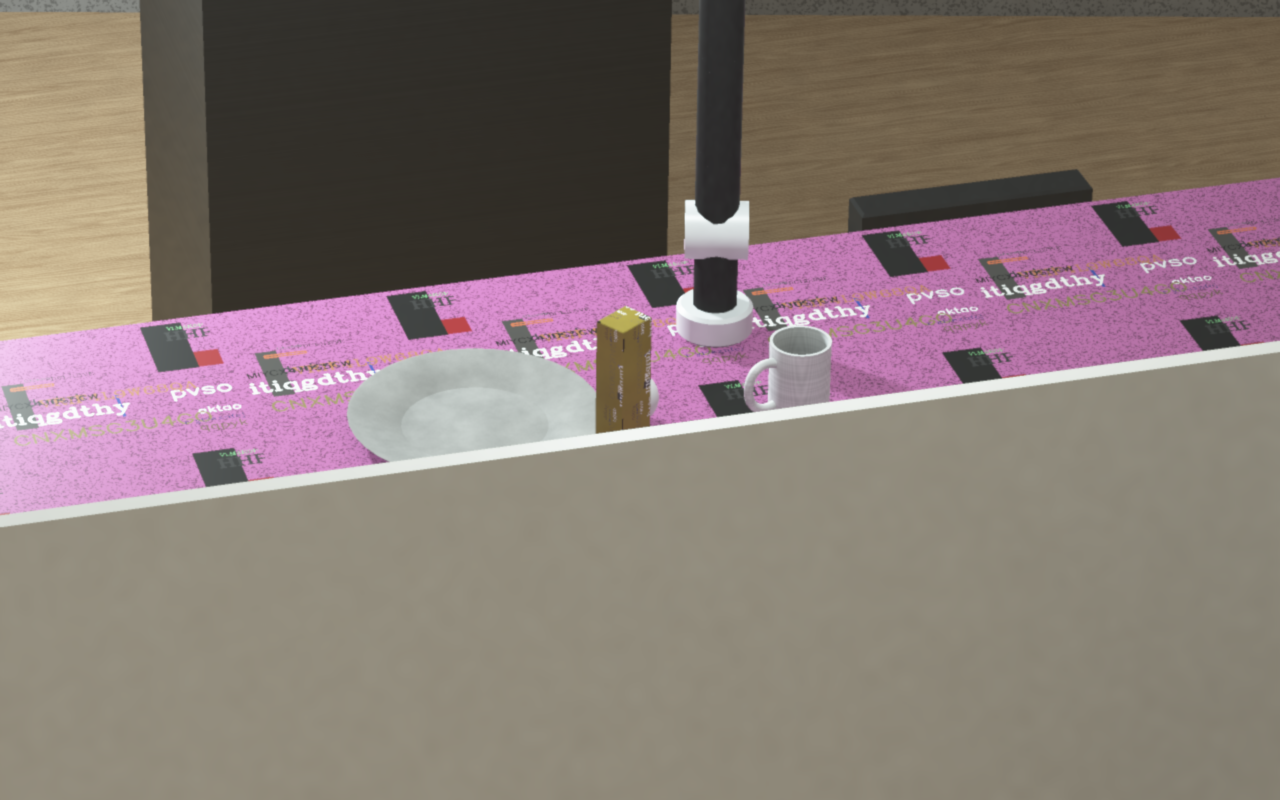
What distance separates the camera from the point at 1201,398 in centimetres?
485.3

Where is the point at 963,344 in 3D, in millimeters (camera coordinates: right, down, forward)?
(351, -60, 5495)

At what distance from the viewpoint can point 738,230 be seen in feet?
17.78

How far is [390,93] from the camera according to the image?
659.3 cm

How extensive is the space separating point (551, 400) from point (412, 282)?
140.5 cm

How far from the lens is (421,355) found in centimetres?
541.9

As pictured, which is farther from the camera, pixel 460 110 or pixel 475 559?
pixel 460 110

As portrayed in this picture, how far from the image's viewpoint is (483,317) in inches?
217.78

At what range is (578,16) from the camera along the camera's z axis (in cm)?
661.5

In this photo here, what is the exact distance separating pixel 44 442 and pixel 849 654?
0.94 meters

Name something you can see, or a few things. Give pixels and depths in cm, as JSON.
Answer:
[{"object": "box", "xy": [623, 371], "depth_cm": 516.0}, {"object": "mug", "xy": [794, 369], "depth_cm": 529.4}]

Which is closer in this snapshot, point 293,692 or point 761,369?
point 293,692

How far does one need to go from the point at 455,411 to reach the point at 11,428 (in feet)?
1.53

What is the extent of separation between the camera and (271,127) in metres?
6.57

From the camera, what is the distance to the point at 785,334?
210.17 inches

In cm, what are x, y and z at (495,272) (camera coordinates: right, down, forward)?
(-19.3, -17.0, 677.2)

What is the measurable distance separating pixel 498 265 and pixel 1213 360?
2.07m

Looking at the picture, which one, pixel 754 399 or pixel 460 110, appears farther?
pixel 460 110
